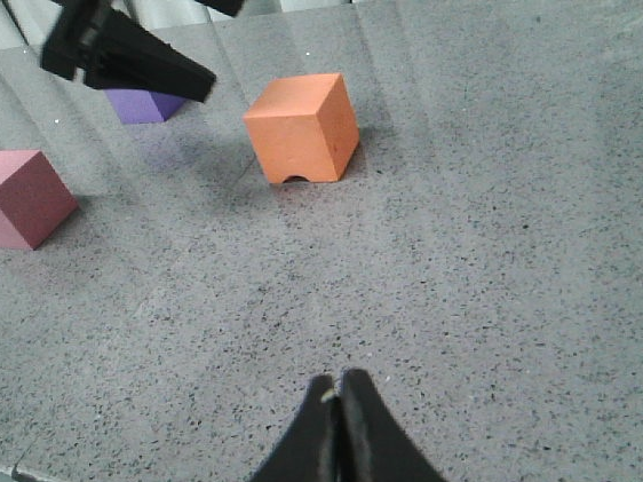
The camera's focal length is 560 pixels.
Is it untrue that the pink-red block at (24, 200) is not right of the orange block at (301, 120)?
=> No.
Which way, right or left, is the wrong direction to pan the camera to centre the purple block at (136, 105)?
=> Right.
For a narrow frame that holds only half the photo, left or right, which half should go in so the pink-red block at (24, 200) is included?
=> Left.
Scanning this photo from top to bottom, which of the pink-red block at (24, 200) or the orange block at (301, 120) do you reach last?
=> The pink-red block.
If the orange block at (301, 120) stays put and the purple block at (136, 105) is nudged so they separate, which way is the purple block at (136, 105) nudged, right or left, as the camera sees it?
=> Left.
